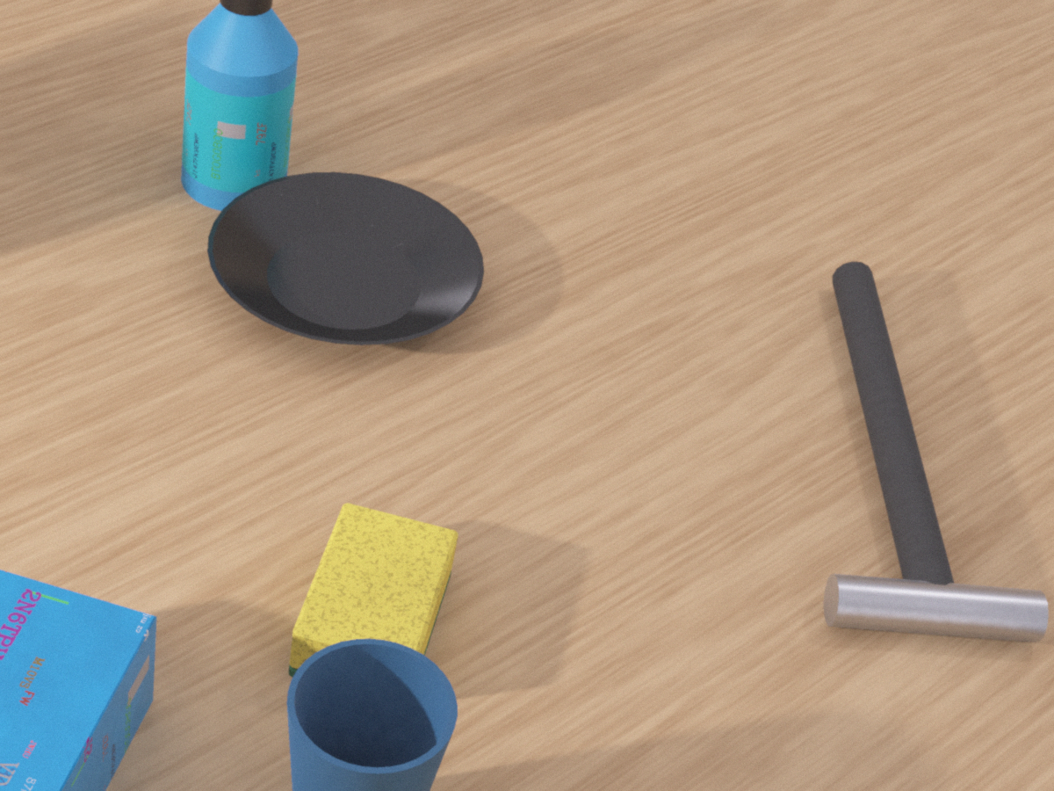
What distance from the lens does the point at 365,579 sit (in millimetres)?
940

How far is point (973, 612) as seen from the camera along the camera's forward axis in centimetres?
100.0

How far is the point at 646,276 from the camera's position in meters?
1.203

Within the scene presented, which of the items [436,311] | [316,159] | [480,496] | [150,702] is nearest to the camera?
[150,702]

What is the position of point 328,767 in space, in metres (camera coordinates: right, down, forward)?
(-0.079, 0.148, 0.786)

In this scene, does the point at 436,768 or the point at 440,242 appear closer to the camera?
the point at 436,768

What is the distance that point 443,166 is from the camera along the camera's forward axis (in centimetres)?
125.5

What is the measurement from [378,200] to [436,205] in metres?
0.036

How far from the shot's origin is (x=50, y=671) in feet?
2.747

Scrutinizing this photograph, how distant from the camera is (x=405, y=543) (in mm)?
961

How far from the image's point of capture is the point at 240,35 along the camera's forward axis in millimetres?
1120

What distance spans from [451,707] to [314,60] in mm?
630

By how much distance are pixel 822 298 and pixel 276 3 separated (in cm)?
44.1

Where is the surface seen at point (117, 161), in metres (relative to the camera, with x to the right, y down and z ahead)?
(-0.250, -0.143, 1.207)

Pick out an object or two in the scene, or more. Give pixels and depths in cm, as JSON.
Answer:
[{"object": "plate", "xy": [345, 258], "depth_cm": 116.4}]

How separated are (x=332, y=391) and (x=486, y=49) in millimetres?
377

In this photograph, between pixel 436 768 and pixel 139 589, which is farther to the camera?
pixel 139 589

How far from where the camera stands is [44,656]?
0.842 meters
